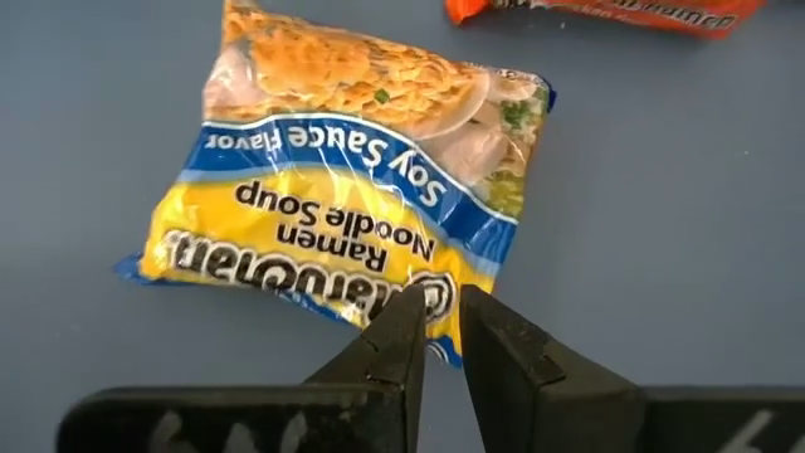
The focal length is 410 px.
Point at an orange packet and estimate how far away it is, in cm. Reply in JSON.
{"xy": [706, 18], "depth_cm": 16.4}
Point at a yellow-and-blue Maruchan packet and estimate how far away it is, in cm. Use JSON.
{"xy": [342, 199], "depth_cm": 13.3}
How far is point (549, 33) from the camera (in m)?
0.18
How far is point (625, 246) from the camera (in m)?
0.17
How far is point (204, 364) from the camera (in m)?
0.16
